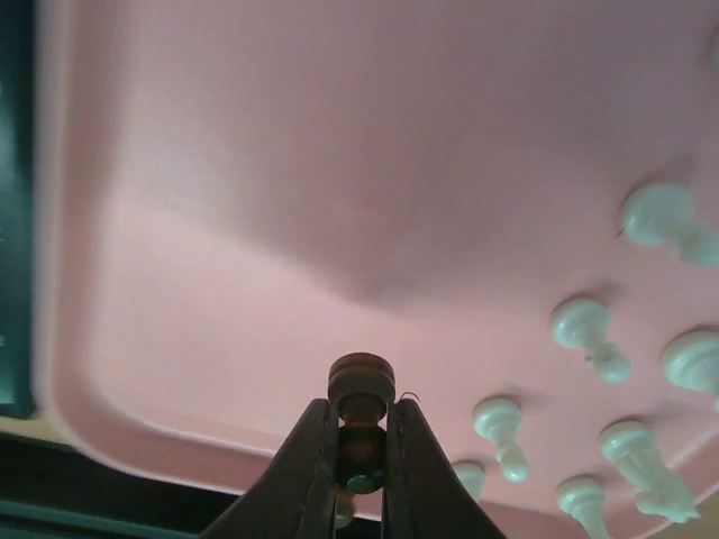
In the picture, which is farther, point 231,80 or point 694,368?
point 694,368

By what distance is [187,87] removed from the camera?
9.1 cm

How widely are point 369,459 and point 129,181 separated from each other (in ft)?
0.265

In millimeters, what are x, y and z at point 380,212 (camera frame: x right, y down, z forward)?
(5, -14, 108)

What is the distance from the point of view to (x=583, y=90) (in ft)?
0.311

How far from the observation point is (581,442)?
0.517 ft

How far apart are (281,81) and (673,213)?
3.75 inches

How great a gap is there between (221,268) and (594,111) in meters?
0.097

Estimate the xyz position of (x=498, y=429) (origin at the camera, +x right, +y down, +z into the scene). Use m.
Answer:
(0.045, 0.052, 0.142)

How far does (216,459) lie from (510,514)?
0.386 feet

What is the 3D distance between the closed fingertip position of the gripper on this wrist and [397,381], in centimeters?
4.4

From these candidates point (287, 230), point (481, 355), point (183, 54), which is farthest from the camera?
point (481, 355)

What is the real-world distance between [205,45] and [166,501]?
18.1 cm

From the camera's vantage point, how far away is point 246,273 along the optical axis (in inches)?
4.55

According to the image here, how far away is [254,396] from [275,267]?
4.9 centimetres

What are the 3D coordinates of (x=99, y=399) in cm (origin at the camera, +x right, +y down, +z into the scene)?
(-8.0, 4.0, 13.4)

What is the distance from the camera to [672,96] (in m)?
0.096

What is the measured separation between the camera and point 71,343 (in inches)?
4.66

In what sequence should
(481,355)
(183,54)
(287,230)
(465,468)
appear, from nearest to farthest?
1. (183,54)
2. (287,230)
3. (481,355)
4. (465,468)

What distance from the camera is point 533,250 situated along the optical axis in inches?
4.54

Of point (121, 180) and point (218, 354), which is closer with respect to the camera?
point (121, 180)

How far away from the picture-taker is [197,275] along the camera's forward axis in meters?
0.115

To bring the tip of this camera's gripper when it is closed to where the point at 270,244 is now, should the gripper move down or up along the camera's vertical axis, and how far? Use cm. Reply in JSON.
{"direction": "up", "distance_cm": 4.0}

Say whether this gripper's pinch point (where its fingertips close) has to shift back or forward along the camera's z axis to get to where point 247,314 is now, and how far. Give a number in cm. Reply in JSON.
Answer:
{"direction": "forward", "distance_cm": 2.7}

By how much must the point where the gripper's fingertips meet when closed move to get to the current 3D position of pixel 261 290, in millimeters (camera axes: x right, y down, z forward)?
(-28, -28, 23)

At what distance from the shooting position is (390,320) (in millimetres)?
125

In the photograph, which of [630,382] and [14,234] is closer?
[14,234]
